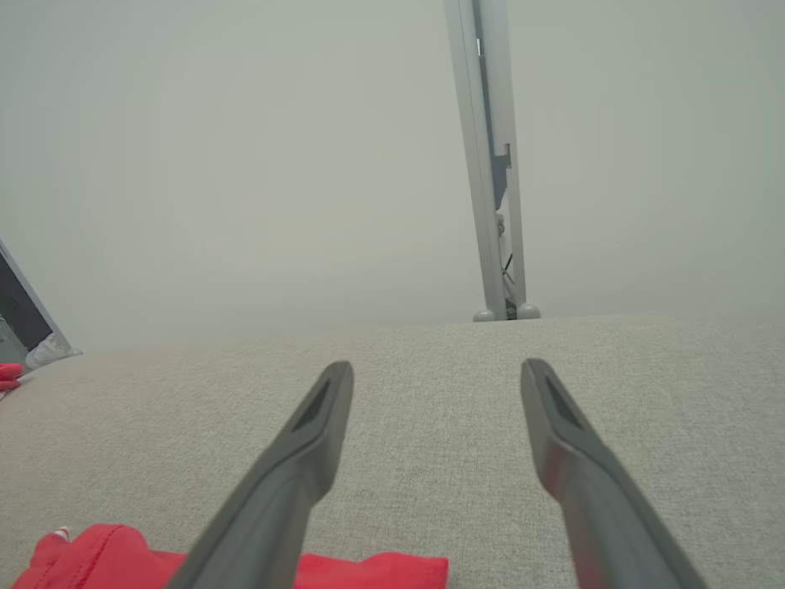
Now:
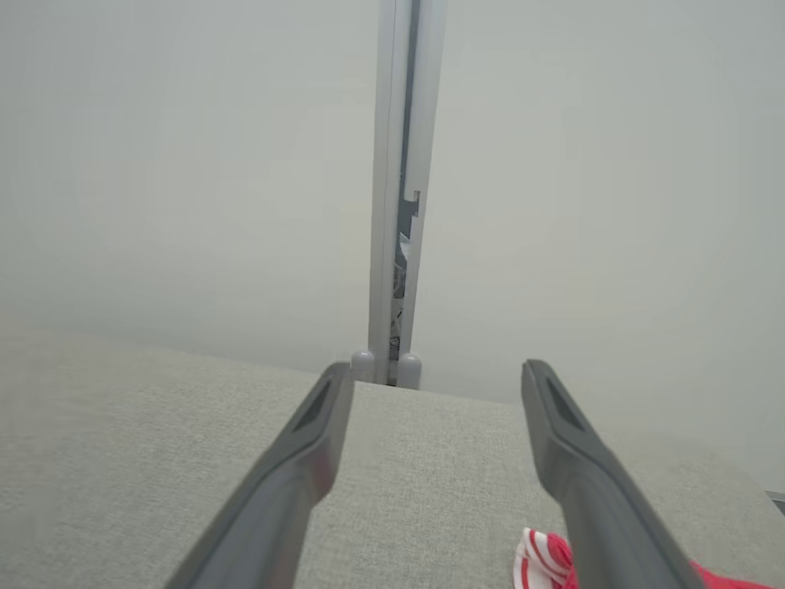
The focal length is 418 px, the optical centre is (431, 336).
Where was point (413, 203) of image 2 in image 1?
[504, 157]
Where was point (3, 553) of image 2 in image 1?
hidden
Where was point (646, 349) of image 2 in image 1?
[776, 239]
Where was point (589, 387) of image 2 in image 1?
[720, 294]
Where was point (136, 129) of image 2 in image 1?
[257, 163]
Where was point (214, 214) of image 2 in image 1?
[332, 218]
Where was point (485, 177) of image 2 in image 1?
[568, 111]
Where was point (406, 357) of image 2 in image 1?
[523, 307]
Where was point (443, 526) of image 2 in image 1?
[627, 396]
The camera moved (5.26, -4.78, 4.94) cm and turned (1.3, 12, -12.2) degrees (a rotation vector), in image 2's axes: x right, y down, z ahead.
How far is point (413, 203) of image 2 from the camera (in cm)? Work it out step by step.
Same point in image 1: (504, 157)
Lens distortion: small
With the camera's turn undone = (504, 157) rotated by (-1.3, -12, 12.2) degrees = (450, 182)
Disparity in x = 450 − 413 = 37 px
Pixels from centre = 450 − 431 = 19 px
Depth = (focal length × move right − pixels from centre × move ahead) / disparity = (418 × 5.26 − 19 × 4.94) / 37 = (2198.68 − 93.86) / 37 = 2104.82 / 37 = 56.9 cm
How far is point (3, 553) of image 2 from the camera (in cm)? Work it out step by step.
Same point in image 1: hidden, so can't triangulate
Depth ≈ 20.3 cm
